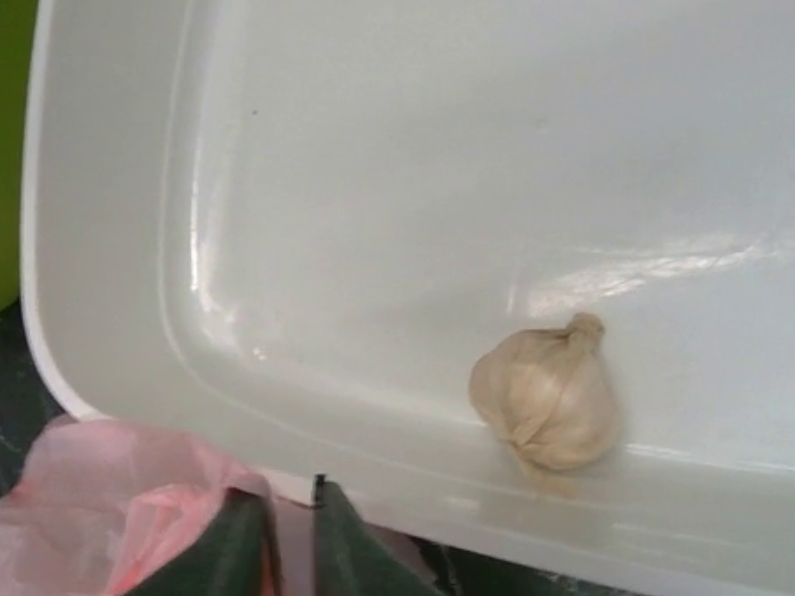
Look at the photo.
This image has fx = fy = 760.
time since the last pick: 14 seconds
How much is the distance from the garlic bulb at pixel (546, 393) to the tray at pixel (130, 235)? Roughly is fine.
Answer:
19 centimetres
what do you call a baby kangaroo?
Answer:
a joey
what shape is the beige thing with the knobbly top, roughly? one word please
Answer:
round
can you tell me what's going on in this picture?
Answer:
a white plastic container, seen from above, has a single papery beige bulb that looks like garlic sitting near its lower edge. there's some crinkly pink plastic at the bottom left, along with the dark tips of a gripper. a bit of something green shows at the left edge.
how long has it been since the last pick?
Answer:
it's been 14 seconds since the last pick.
Does the garlic bulb at pixel (546, 393) surpass 3 centimetres in width? Reply YES or NO.
Answer:
YES
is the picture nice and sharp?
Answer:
no, a bit soft and grainy
